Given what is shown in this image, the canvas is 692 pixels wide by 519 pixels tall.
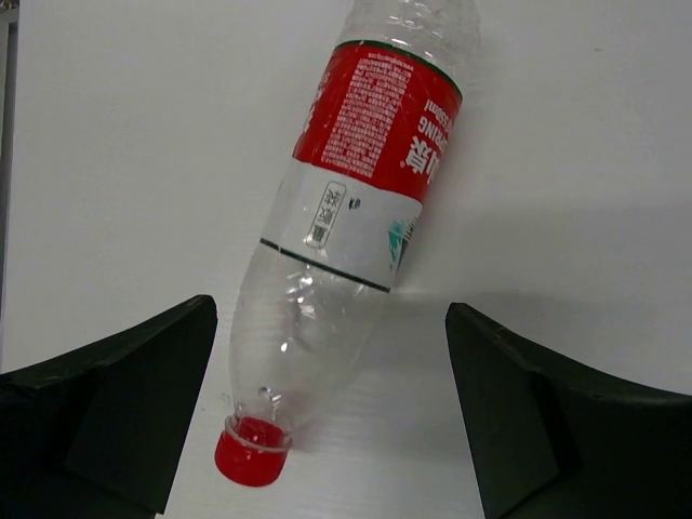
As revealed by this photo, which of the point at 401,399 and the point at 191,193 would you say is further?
the point at 191,193

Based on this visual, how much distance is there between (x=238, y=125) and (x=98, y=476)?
0.661 ft

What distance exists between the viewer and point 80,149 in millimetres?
265

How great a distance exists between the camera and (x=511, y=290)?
206 millimetres

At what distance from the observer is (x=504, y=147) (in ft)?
0.695

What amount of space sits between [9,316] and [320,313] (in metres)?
0.224

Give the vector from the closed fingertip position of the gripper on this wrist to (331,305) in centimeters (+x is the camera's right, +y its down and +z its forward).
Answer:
(0.0, 0.0, 2.2)

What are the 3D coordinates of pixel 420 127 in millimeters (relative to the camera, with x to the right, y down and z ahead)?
(29, -53, 166)

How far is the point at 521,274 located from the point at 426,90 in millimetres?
99

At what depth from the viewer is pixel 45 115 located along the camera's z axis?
0.273 m

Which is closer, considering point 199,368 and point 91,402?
point 91,402

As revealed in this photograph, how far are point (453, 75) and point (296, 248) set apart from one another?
9.4 cm

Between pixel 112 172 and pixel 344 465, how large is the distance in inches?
8.56

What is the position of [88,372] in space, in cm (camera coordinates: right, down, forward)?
(-5.0, 2.1, 8.1)

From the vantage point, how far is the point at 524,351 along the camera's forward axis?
0.316ft

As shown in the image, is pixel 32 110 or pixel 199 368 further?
pixel 32 110

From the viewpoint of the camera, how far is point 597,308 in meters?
0.197

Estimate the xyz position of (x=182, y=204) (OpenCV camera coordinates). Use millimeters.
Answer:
(-95, -34, 246)

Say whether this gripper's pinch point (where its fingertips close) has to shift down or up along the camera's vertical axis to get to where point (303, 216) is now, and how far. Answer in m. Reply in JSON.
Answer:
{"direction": "up", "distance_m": 0.035}

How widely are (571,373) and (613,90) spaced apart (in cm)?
18.0

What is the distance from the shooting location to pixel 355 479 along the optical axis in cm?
21.4

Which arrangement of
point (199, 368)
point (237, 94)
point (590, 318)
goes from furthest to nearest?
point (237, 94)
point (590, 318)
point (199, 368)

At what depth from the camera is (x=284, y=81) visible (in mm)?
239

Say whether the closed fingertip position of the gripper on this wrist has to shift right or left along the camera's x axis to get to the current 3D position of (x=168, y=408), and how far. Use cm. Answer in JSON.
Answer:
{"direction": "left", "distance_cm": 4.2}

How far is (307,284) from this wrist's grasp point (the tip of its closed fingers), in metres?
0.021

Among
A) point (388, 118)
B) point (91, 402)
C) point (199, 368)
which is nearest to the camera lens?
point (91, 402)

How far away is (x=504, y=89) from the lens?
21.4 centimetres
